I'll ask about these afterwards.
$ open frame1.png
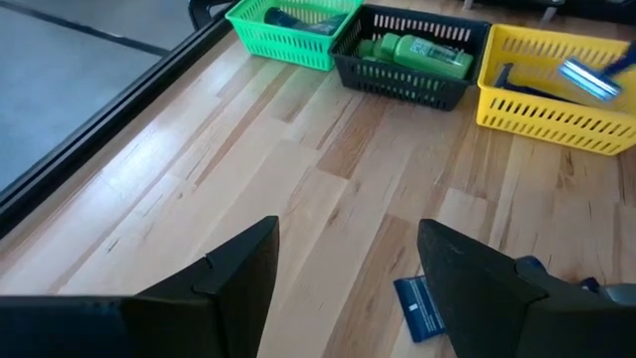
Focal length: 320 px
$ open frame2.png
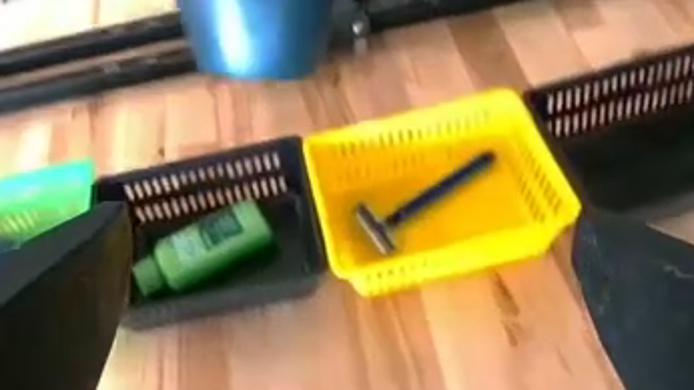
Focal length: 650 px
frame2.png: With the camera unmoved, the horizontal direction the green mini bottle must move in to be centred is right.
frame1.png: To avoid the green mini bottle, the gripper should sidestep left.
